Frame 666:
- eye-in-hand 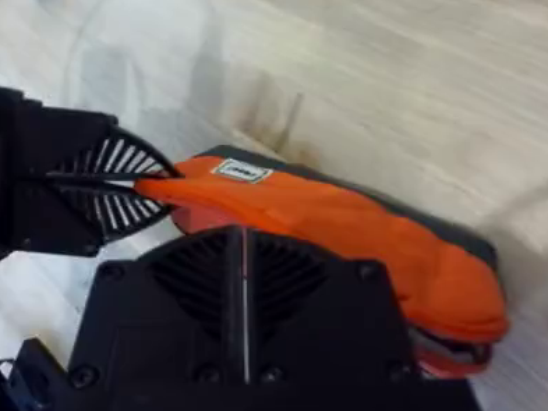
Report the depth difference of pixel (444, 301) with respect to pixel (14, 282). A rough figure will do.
-28 cm
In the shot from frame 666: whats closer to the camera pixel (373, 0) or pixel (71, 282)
Pixel (373, 0)
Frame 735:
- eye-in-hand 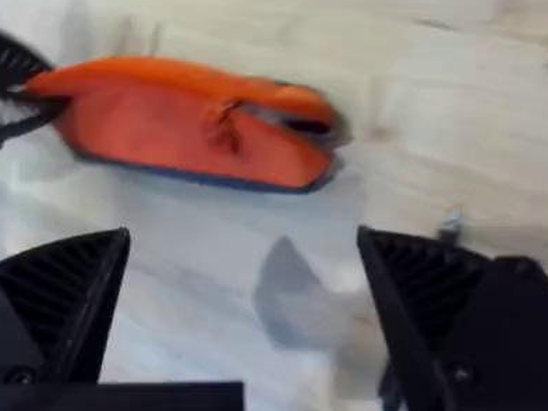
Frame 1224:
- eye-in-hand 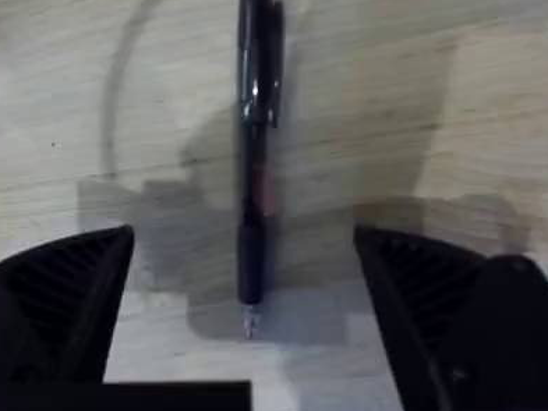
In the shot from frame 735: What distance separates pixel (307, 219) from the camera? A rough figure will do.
37 cm
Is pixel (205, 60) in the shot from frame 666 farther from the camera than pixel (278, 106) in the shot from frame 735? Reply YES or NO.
YES
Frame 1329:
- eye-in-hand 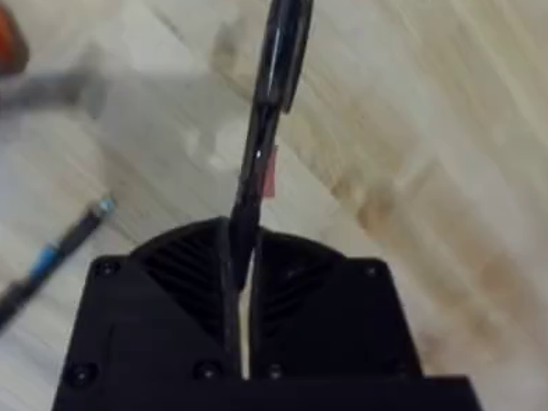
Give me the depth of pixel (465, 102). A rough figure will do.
46 cm
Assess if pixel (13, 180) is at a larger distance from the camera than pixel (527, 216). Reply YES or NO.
NO
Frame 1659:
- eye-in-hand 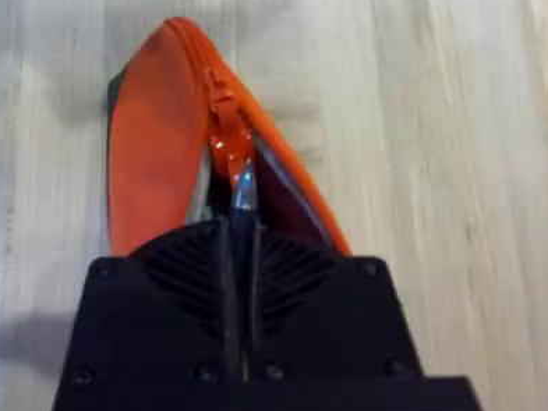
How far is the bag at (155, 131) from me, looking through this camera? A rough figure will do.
23 cm
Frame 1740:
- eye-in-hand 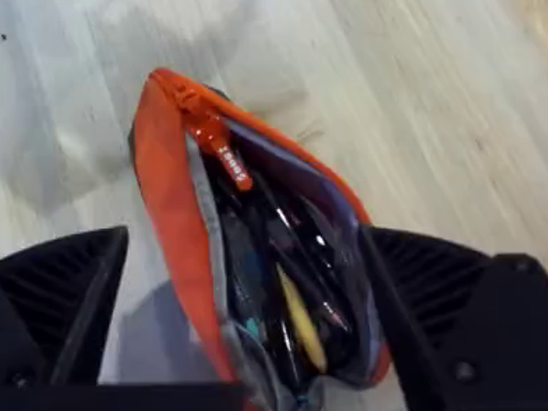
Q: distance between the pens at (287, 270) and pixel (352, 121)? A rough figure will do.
13 cm
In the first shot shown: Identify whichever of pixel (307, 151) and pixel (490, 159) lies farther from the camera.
Pixel (307, 151)
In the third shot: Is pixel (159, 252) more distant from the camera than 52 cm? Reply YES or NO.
NO
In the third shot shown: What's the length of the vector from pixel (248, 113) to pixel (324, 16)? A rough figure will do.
5 cm
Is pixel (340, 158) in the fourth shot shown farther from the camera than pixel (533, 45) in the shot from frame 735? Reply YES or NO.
YES
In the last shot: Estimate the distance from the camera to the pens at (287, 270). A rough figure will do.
30 cm
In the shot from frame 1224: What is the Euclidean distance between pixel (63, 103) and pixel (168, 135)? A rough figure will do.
5 cm
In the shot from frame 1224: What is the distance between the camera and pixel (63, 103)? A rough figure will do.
21 cm
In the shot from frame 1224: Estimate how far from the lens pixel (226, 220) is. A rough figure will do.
21 cm
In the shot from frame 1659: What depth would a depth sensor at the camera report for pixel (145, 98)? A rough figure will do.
24 cm
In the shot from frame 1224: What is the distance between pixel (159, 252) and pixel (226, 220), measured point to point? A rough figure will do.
3 cm
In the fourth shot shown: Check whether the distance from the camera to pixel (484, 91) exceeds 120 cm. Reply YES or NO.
NO
